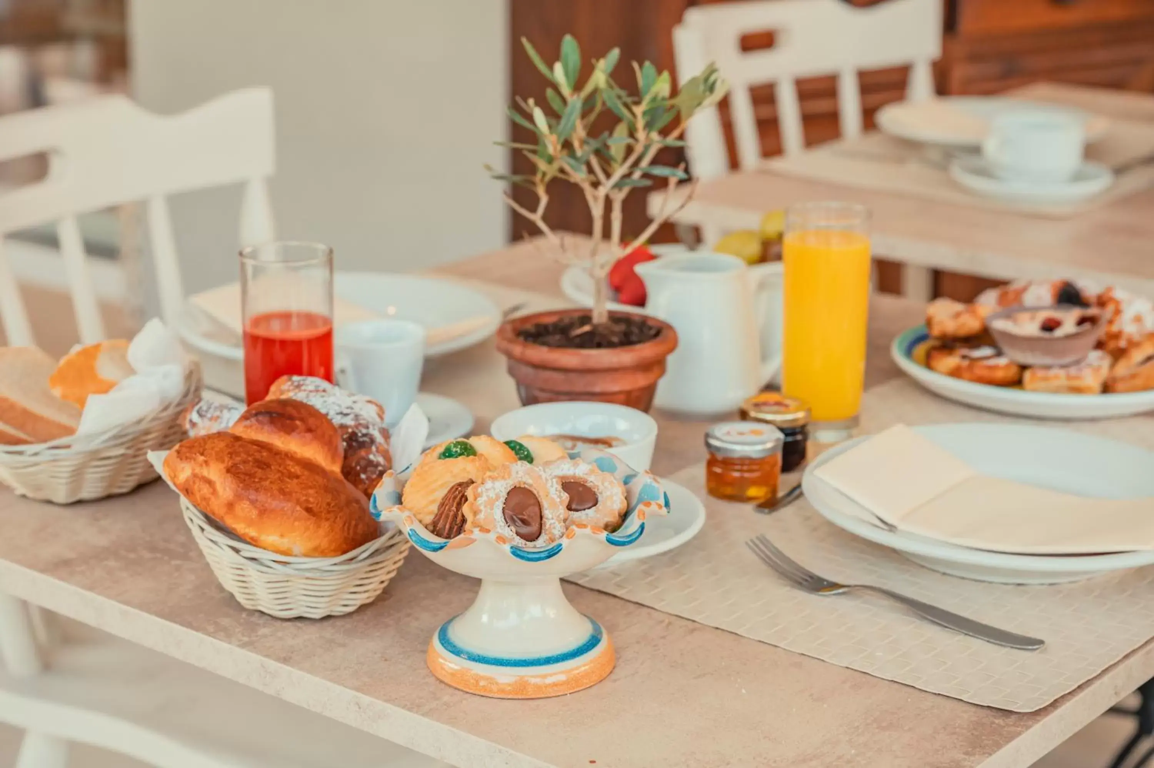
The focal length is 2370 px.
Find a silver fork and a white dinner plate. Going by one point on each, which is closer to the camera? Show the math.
Silver fork: at (909, 602), depth ≈ 138.4 cm
White dinner plate: at (381, 301), depth ≈ 195.9 cm
Depths: 138.4 < 195.9
Closer to the camera: silver fork
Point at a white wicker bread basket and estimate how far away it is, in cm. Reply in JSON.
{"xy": [298, 573], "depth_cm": 133.4}
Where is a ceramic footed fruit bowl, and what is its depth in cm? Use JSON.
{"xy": [519, 555], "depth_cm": 124.6}
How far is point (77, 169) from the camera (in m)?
1.95
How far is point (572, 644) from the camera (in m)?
1.30
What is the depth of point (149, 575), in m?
1.43
